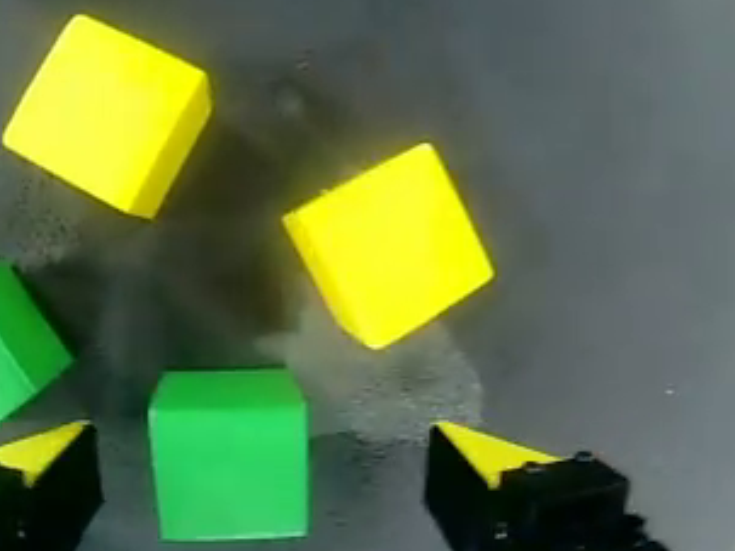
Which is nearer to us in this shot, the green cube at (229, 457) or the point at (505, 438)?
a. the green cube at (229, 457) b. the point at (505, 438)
a
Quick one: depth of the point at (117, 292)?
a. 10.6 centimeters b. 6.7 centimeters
a
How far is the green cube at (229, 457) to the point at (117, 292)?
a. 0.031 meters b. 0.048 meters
b
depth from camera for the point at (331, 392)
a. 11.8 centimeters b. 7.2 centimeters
a
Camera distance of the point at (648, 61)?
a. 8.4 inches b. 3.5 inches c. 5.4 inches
c
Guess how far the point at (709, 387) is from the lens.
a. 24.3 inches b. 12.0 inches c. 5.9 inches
c
